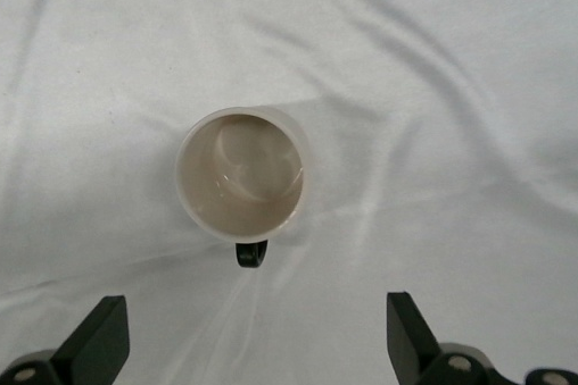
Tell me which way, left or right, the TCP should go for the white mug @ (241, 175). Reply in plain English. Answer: To grasp the white mug @ (241, 175), the jaws have to slide left.
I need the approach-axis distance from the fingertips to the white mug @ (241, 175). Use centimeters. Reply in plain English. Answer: Counting only the direction the gripper points, the white mug @ (241, 175) is ahead of the jaw tips by 22.3 cm.
